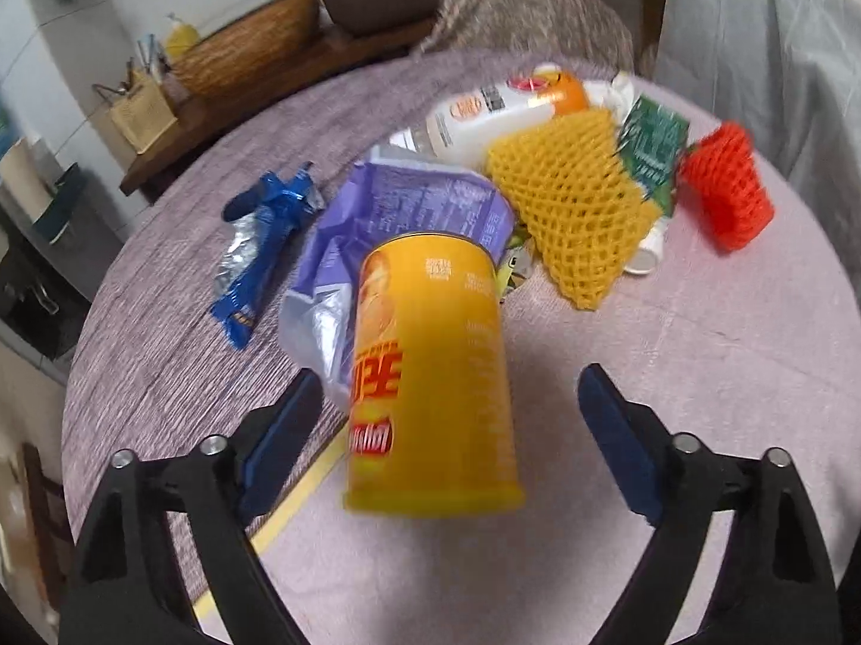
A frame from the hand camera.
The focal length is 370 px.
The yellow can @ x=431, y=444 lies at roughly ten centimetres from the camera.
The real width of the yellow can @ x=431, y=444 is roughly six centimetres.
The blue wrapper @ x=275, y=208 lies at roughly twenty-four centimetres from the camera.
